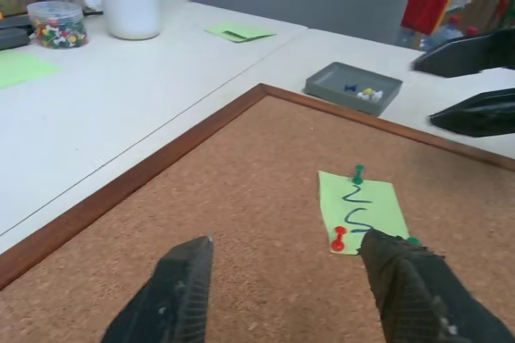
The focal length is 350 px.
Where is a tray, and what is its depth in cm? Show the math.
Position in the image: (331, 83)
Opposite edges: (312, 76), (393, 99)
Size in the image = sqrt((393 - 312)**2 + (99 - 76)**2) = 84 px
Actual size ~ 9.4 cm
Distance from the camera = focal length * actual size / size in the image = 350 * 9.4 / 84 = 39.2 cm
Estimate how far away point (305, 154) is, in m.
0.271
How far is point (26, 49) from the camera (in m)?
0.417
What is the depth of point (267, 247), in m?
0.194
